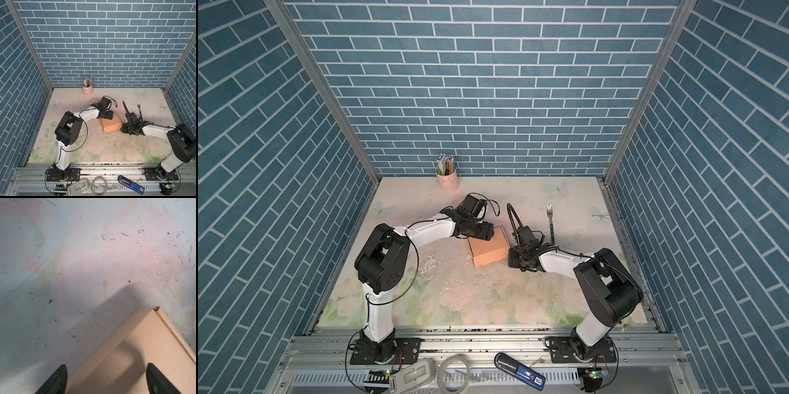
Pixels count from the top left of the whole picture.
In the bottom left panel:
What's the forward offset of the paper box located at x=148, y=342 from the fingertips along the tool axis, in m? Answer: Looks like 0.015 metres.
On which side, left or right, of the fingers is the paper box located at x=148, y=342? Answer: Right, I think.
